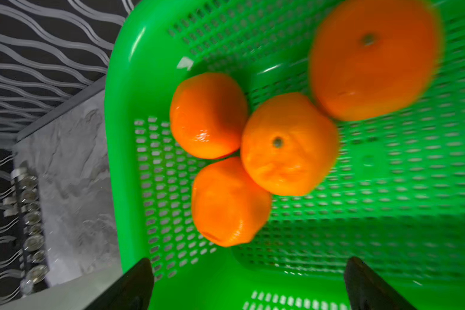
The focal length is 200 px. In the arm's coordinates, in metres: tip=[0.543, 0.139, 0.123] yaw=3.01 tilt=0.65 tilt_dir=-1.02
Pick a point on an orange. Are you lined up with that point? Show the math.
Orange: pixel (375, 52)
Going straight down, the gripper lands at: (299, 217)
Gap right in the image ≈ 0.056 m
Gap up in the image ≈ 0.107 m
Image right, in the arm's axes = (cos(yaw), sin(yaw)) = (cos(3.01), sin(3.01)) = (-0.991, 0.131)
Image up, in the arm's axes = (-sin(yaw), cos(yaw)) = (-0.131, -0.991)
Move = gap right * image right + gap up * image up = 0.056 * (-0.991, 0.131) + 0.107 * (-0.131, -0.991) = (-0.070, -0.099) m
Goal = tip + move = (0.543, 0.139) + (-0.070, -0.099) = (0.473, 0.040) m
Length of the move = sqrt((-0.070)^2 + (-0.099)^2) = 0.121 m
Lined up (within 0.02 m)? 0.121 >= 0.02, so no
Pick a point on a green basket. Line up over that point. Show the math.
Green basket: pixel (427, 202)
Going straight down, the gripper lands at: (299, 217)
Gap right in the image ≈ 0.094 m
Gap up in the image ≈ 0.022 m
Image right, in the arm's axes = (cos(yaw), sin(yaw)) = (cos(3.01), sin(3.01)) = (-0.991, 0.131)
Image up, in the arm's axes = (-sin(yaw), cos(yaw)) = (-0.131, -0.991)
Move = gap right * image right + gap up * image up = 0.094 * (-0.991, 0.131) + 0.022 * (-0.131, -0.991) = (-0.096, -0.009) m
Goal = tip + move = (0.543, 0.139) + (-0.096, -0.009) = (0.447, 0.130) m
Length of the move = sqrt((-0.096)^2 + (-0.009)^2) = 0.096 m
Lined up to begin with (within 0.02 m)? 0.096 >= 0.02, so no
